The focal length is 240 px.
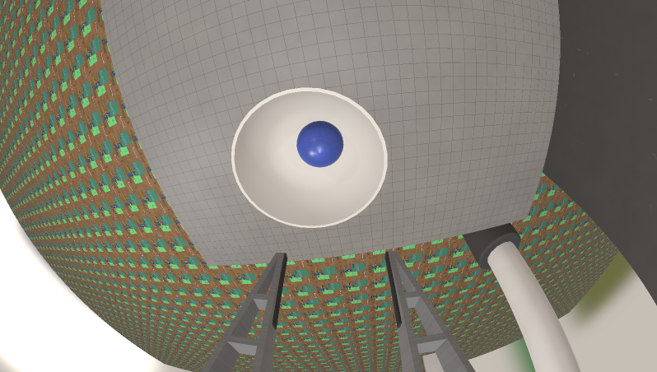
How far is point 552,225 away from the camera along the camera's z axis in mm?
1254

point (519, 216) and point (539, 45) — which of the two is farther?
point (519, 216)

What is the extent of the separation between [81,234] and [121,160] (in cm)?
122.2

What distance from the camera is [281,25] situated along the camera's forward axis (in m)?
0.185

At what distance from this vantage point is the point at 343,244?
1.080 feet

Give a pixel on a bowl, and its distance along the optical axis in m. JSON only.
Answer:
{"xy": [297, 182], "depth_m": 0.267}

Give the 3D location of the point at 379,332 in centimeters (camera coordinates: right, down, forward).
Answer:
(46.1, 133.8, 190.1)

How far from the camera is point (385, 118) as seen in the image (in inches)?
9.26

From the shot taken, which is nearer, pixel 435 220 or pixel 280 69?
pixel 280 69

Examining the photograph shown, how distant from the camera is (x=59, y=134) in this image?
821 mm

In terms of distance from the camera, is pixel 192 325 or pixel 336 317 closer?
pixel 336 317

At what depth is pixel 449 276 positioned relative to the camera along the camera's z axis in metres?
1.458

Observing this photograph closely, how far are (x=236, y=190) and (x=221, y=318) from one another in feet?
6.753

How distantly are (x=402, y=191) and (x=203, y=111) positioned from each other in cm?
24.3

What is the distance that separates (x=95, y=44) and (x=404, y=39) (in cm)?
134.2

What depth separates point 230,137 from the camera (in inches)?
9.56

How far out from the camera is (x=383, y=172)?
8.61 inches

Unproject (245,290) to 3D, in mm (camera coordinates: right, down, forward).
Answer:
(-570, 721, 1498)

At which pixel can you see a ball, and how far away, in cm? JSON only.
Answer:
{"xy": [319, 144], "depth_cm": 19.9}
